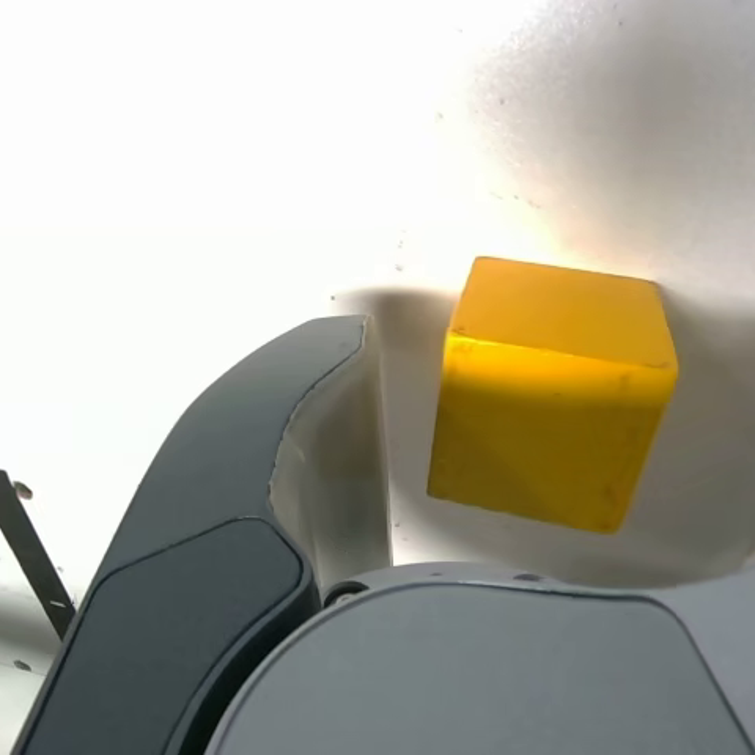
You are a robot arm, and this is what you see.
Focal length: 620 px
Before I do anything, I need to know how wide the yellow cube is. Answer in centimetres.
4.0
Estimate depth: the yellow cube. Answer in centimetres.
10.9
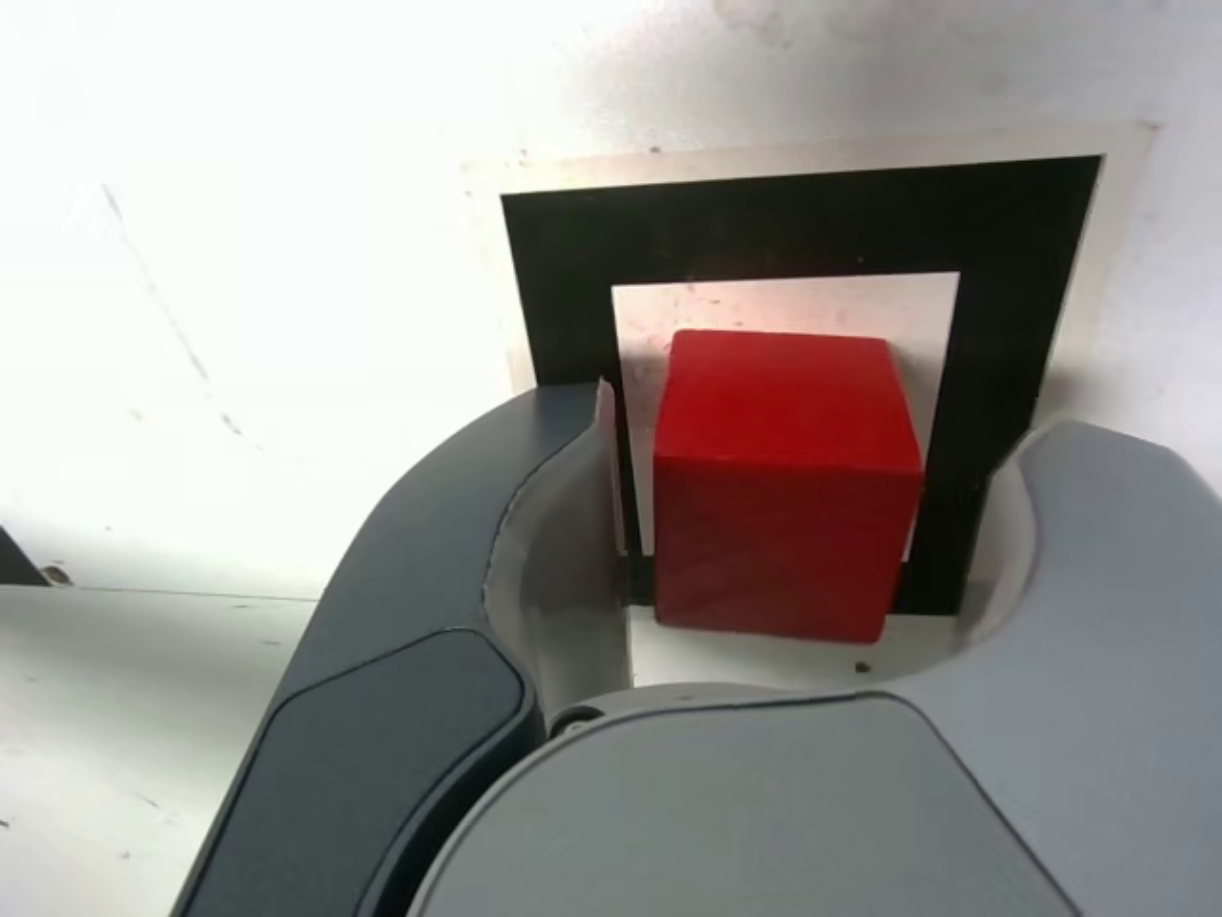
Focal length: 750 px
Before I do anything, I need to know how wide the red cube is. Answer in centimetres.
3.8
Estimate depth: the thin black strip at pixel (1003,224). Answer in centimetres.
12.3
